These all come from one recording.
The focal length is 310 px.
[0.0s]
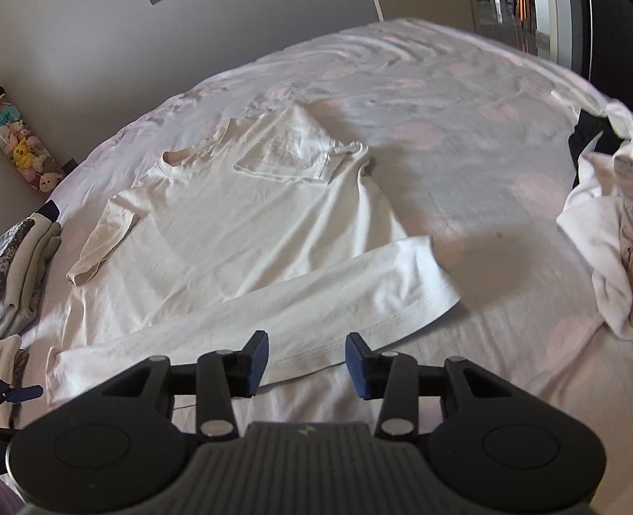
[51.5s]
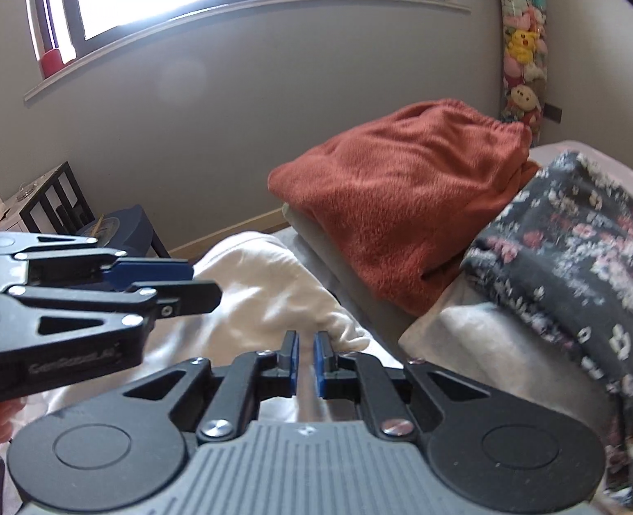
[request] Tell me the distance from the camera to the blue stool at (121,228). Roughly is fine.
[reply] 62 centimeters
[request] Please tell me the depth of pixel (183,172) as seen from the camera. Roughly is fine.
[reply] 104 centimeters
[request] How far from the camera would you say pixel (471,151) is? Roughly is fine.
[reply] 25 centimeters
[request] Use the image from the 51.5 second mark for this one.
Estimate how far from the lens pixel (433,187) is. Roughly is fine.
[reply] 23 centimeters
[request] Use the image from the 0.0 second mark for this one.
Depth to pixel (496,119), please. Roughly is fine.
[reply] 36 centimeters
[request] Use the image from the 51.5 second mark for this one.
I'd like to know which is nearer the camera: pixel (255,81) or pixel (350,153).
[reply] pixel (350,153)
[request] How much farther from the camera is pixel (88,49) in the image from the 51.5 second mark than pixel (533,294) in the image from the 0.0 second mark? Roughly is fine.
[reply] 45 centimeters
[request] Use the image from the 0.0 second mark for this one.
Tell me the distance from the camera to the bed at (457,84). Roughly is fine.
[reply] 45 centimeters
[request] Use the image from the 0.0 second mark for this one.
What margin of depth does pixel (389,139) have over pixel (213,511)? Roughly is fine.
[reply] 36 centimeters
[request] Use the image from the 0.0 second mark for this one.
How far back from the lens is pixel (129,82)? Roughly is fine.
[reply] 141 centimeters
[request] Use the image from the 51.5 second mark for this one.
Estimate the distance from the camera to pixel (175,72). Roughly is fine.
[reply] 82 centimeters
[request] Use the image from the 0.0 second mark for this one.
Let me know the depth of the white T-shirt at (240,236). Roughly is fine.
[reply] 36 centimeters
